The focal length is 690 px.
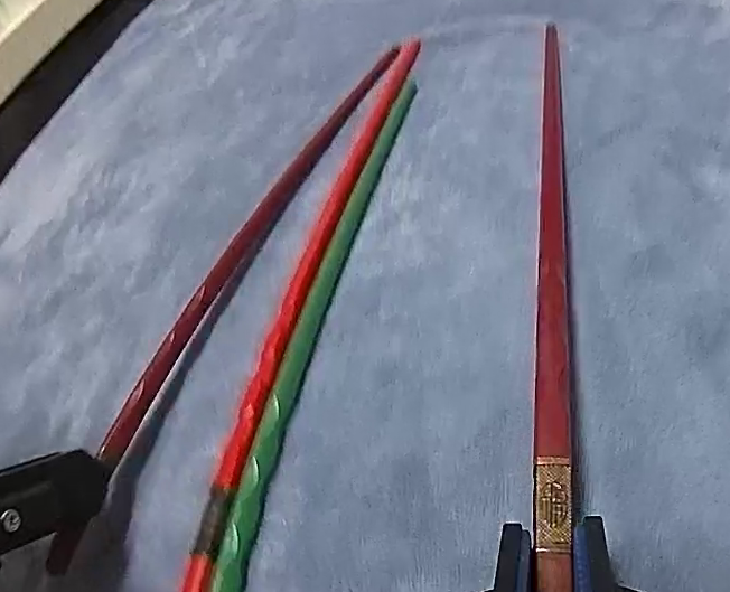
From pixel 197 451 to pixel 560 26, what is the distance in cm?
20.8

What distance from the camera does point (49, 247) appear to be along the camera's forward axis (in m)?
0.322

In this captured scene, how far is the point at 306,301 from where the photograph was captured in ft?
0.687

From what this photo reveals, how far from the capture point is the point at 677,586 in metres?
0.117

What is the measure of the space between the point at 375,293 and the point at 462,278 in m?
0.027

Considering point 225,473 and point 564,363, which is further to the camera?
point 225,473

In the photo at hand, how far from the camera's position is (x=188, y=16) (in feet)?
1.509

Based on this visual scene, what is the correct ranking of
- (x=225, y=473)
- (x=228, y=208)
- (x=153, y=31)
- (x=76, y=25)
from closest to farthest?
1. (x=225, y=473)
2. (x=228, y=208)
3. (x=153, y=31)
4. (x=76, y=25)

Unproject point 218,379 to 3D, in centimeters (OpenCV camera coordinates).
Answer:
(-4.5, 2.4, 20.9)

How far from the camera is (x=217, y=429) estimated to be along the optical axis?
19.7 centimetres

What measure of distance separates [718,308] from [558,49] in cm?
13.8

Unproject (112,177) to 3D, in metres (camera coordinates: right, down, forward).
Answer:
(-0.131, -0.061, 0.335)

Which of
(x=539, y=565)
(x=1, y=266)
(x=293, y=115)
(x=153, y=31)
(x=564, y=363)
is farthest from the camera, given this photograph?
(x=153, y=31)

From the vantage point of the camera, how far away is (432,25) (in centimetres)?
29.9

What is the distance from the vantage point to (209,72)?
14.48 inches

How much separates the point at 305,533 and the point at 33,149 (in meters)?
0.381

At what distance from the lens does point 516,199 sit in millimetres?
204

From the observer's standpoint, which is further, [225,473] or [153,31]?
[153,31]

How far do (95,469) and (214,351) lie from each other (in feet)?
0.184

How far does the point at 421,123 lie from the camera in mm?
249

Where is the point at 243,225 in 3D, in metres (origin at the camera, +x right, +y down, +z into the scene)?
(-0.044, -0.025, 0.246)

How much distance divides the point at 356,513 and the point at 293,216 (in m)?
0.117

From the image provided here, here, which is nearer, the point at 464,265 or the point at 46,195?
the point at 464,265
